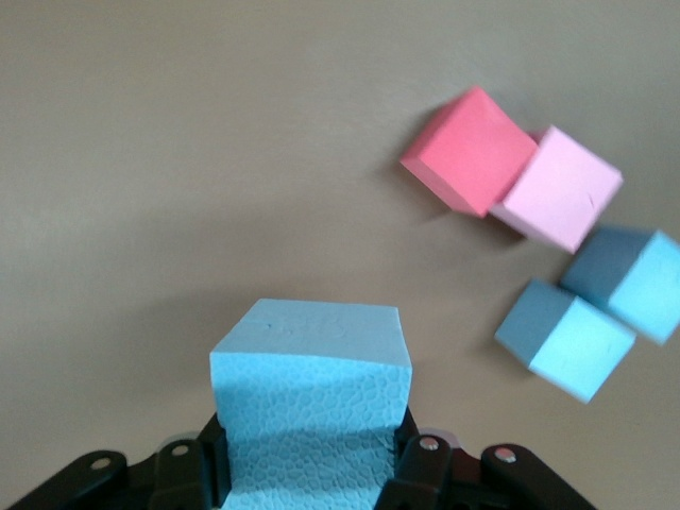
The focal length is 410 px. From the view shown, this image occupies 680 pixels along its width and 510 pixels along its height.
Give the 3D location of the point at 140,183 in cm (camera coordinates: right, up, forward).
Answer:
(-15.2, 5.5, 30.8)

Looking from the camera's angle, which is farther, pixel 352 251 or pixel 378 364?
pixel 352 251

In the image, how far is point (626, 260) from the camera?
302 mm

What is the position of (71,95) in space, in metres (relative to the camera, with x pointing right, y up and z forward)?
(-0.195, 0.116, 0.292)

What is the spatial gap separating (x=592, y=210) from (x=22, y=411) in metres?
0.465

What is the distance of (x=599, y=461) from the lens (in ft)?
1.287

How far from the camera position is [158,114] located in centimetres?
30.0

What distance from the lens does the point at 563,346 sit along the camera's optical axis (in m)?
0.298

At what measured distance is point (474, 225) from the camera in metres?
0.336

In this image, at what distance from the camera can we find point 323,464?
0.126 meters

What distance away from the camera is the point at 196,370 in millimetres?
339

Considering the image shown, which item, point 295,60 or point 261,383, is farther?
point 295,60

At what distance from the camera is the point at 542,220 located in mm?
280

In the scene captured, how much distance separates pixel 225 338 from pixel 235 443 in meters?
0.033

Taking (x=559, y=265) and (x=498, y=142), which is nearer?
(x=498, y=142)

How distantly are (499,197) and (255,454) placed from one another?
0.231 meters

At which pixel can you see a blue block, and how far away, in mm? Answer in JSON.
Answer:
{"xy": [311, 394], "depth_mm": 124}

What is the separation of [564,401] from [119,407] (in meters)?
0.392
